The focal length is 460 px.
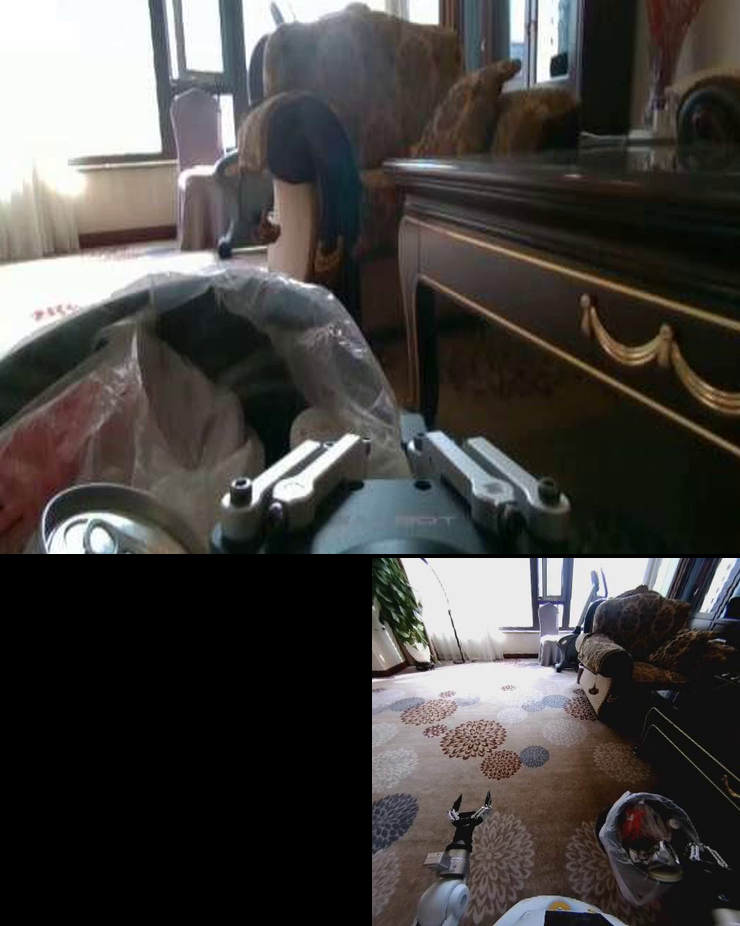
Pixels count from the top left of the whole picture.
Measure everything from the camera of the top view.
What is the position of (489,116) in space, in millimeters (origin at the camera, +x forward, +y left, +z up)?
(1775, -456, 463)

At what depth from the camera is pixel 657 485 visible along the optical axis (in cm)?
94.9

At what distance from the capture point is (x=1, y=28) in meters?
3.103

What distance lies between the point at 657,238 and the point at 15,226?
3985mm

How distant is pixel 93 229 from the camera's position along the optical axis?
3.523 m

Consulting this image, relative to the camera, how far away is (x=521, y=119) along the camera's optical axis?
66.79 inches

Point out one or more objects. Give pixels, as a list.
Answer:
- trash bin (181, 371)

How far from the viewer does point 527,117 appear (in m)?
1.690

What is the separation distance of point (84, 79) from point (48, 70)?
0.902ft

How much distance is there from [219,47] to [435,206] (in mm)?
3390

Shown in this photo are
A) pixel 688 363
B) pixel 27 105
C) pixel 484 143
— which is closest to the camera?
pixel 688 363

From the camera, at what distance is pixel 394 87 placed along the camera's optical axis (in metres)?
2.082

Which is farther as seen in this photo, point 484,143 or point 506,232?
point 484,143

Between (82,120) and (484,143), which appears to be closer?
(484,143)

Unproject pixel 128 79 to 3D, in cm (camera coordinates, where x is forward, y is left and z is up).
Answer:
(360.5, 193.2, 119.0)

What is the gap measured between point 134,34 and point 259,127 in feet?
9.473

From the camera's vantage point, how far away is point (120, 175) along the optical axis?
3.542m

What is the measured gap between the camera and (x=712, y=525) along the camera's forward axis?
0.850 meters
